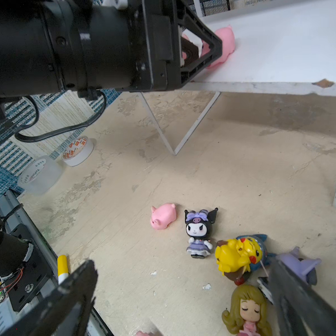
How far does the blonde girl at (245, 312) sit from the pink pig at (163, 217) in centimetres? Leave out the unit.
15.7
Wider than 9 centimetres? I mean the pink pig at (163, 217).
no
closer one? the blonde girl at (245, 312) / the pink pig at (163, 217)
blonde girl
